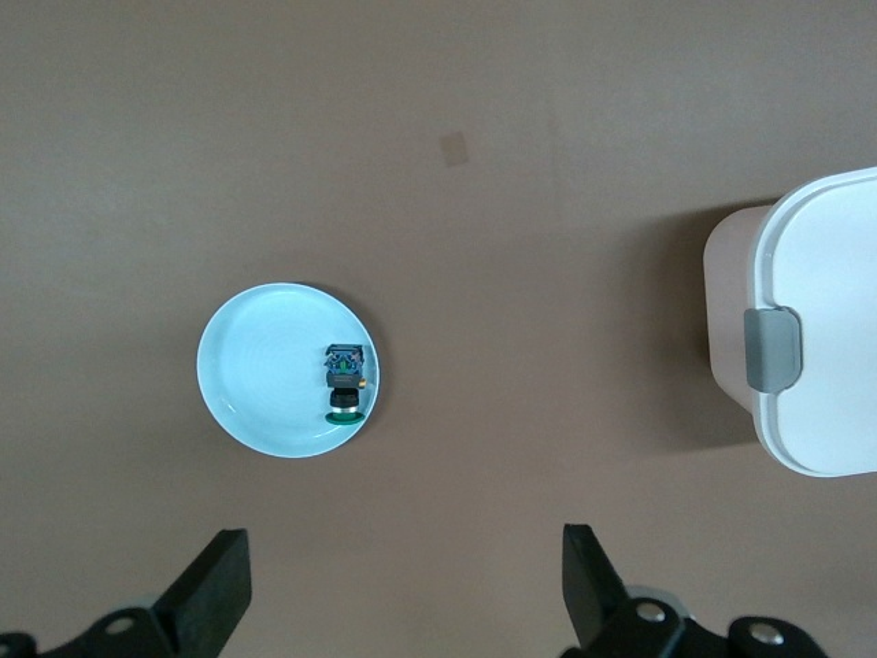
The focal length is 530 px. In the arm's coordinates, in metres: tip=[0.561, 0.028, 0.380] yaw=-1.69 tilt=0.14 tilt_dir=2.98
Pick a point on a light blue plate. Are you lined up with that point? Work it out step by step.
Light blue plate: pixel (263, 346)
Spot straight below the gripper: (434, 309)
Gap right in the image ≈ -0.178 m
Gap up in the image ≈ -0.035 m
Image right, in the arm's axes = (cos(yaw), sin(yaw)) = (cos(-1.69), sin(-1.69)) = (-0.119, -0.993)
Image up, in the arm's axes = (-sin(yaw), cos(yaw)) = (0.993, -0.119)
Move = gap right · image right + gap up · image up = -0.178 · (-0.119, -0.993) + (-0.035) · (0.993, -0.119) = (-0.014, 0.181) m
Target = tip + move = (0.561, 0.028) + (-0.014, 0.181) = (0.547, 0.209) m
Distance to move = √((-0.014)² + 0.181²) = 0.182 m
Lined up (within 0.02 m)? 0.182 ≥ 0.02, so no
